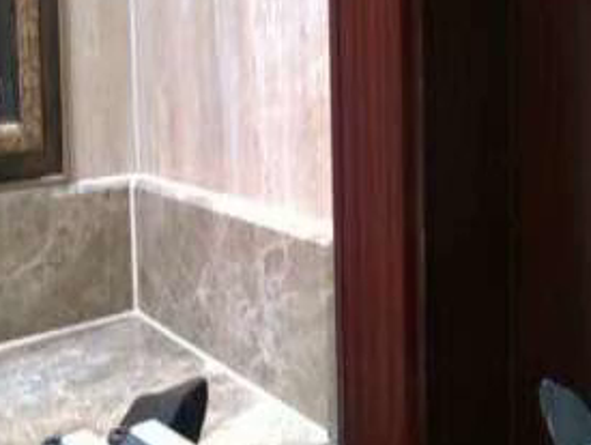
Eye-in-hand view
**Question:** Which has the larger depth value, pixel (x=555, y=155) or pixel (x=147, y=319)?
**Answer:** pixel (x=147, y=319)

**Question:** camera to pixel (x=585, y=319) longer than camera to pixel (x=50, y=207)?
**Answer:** No.

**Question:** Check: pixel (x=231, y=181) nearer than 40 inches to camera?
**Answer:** Yes.

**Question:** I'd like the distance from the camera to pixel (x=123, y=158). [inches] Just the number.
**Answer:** 32.7

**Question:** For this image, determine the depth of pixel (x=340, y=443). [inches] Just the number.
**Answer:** 21.1

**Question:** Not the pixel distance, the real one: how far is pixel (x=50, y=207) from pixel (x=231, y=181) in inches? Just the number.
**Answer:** 9.1

